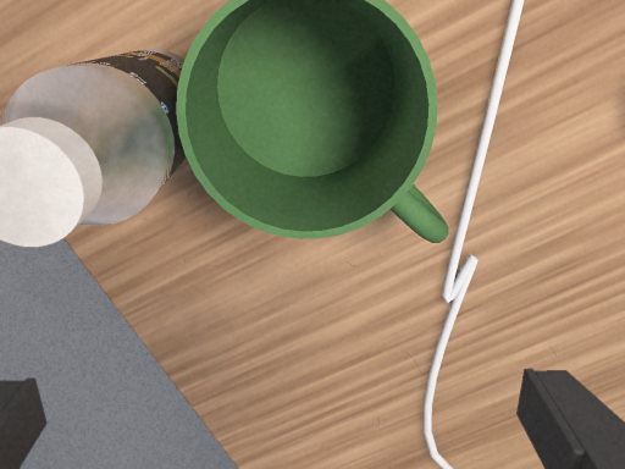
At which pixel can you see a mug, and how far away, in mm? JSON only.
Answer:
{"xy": [310, 116], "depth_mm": 250}

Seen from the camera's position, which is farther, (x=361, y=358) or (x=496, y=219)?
(x=361, y=358)

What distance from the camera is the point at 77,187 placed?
0.423 ft

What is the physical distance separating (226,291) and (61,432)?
55.42 inches

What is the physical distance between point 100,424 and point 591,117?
1481 millimetres

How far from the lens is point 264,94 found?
9.70 inches

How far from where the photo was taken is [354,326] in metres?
0.298

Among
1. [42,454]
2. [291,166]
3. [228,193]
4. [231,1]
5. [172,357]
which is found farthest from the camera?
[42,454]

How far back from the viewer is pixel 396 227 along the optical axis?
0.277 metres

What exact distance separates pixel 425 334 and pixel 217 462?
1.362 meters

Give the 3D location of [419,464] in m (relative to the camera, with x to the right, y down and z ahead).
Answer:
(0.067, 0.144, 0.337)

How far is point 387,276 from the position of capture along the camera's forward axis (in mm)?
287

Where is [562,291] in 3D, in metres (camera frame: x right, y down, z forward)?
(0.136, 0.031, 0.292)

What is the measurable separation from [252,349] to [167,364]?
49 millimetres

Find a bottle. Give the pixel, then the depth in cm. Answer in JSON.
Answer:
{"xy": [88, 144], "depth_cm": 14.1}

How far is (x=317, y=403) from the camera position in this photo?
31.8cm

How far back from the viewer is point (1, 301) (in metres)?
1.291

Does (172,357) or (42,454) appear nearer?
(172,357)

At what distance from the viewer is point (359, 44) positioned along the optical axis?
0.239 metres
